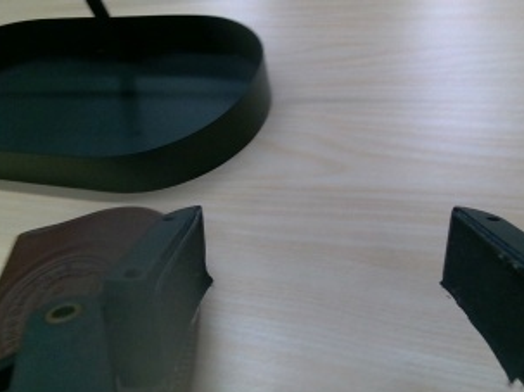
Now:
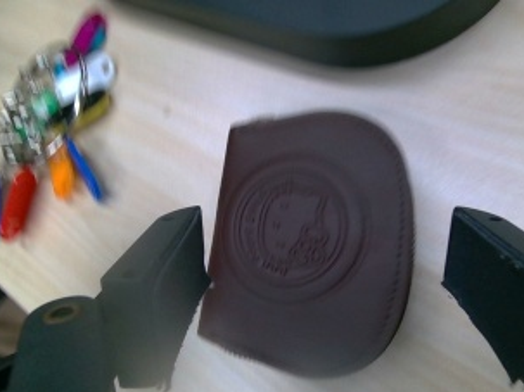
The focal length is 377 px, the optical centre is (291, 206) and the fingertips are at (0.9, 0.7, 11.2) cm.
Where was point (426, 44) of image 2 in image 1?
[204, 167]
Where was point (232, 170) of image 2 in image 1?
[8, 272]
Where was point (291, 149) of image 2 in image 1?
[75, 241]
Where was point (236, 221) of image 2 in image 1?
[0, 317]
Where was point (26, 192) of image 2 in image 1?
out of view
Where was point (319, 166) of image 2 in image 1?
[100, 249]
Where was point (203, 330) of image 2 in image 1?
out of view
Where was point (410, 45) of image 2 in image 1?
[192, 165]
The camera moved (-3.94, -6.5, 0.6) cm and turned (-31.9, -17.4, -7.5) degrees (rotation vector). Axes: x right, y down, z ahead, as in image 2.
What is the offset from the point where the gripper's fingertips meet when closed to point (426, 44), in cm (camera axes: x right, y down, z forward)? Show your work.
Same point in image 1: (204, 167)
Lens distortion: small
Corrected for the turn = (204, 167) rotated by (31.9, 17.4, 7.5) degrees = (339, -90)
Shift in y = -90 - 44 = -134 px
Pixels from centre = -90 - 206 = -296 px
Depth = (focal length * move down - pixels from centre * move ahead) / shift = (377 * (-6.5) - (-296) * 0.6) / (-134) = (-2450.5 - (-177.6)) / (-134) = -2272.9 / (-134) = 17.0 cm
Right of the camera = (x - centre x) * depth / focal length = (426 - 291) * 17.0 / 377 = 6.1 cm
Down from the camera = (y - centre y) * depth / focal length = (44 - 206) * 17.0 / 377 = -7.3 cm
Offset = (right, down, depth) - fingertips = (6.1, -7.3, 17.0) - (0.9, 0.7, 11.2) = (5.2, -8.0, 5.8) cm
Is that point where the fingertips would close? no
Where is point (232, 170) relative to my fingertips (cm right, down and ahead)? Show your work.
Same point in image 1: (8, 272)
Lens distortion: small
Corrected for the turn = (8, 272) rotated by (31.9, 17.4, 7.5) degrees = (152, 31)
Shift in y = 31 - 170 = -139 px
Pixels from centre = 31 - 206 = -175 px
Depth = (focal length * move down - pixels from centre * move ahead) / shift = (377 * (-6.5) - (-175) * 0.6) / (-139) = (-2450.5 - (-105)) / (-139) = -2345.5 / (-139) = 16.9 cm
Right of the camera = (x - centre x) * depth / focal length = (232 - 291) * 16.9 / 377 = -2.6 cm
Down from the camera = (y - centre y) * depth / focal length = (170 - 206) * 16.9 / 377 = -1.6 cm
Offset = (right, down, depth) - fingertips = (-2.6, -1.6, 16.9) - (0.9, 0.7, 11.2) = (-3.5, -2.3, 5.7) cm
Is that point where the fingertips would close? no
